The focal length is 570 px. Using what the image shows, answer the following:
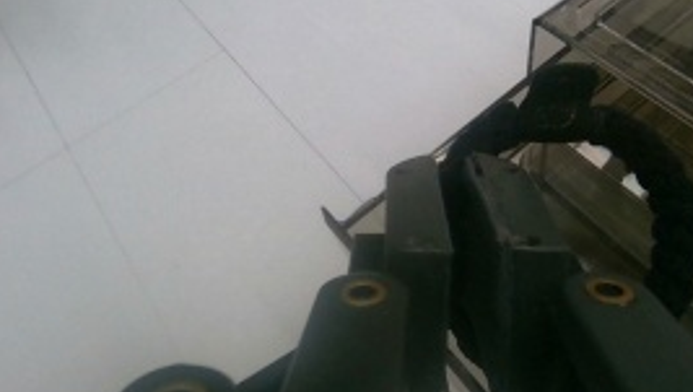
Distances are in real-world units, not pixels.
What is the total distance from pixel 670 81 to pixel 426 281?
80mm

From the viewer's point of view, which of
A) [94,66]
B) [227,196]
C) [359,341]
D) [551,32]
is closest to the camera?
[359,341]

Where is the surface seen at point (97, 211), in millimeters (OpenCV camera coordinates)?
(-111, 7, 266)

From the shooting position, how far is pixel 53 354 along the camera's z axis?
235 mm

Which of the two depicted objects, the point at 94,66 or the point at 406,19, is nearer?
the point at 406,19

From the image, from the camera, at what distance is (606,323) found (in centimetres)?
6.1

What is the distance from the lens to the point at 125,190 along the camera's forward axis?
0.269 m

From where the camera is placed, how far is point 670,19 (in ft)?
0.509

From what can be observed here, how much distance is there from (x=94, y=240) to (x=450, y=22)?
7.72 inches

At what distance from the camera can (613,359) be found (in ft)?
0.182

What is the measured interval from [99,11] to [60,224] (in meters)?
0.144

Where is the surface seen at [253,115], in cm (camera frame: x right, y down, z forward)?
(-4.4, -3.9, 27.6)

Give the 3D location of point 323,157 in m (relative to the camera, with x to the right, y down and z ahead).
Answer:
(-0.010, -0.018, 0.255)

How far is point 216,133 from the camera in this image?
0.275m

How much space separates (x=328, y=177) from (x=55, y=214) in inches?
5.01

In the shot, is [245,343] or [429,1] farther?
[429,1]

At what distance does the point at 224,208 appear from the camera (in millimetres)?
252

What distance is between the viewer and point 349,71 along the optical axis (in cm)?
27.7

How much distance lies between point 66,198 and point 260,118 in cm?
9.7

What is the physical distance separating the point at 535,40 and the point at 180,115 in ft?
0.652

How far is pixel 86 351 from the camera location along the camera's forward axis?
232mm

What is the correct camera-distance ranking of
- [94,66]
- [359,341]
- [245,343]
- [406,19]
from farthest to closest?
1. [94,66]
2. [406,19]
3. [245,343]
4. [359,341]

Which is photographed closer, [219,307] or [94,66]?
[219,307]
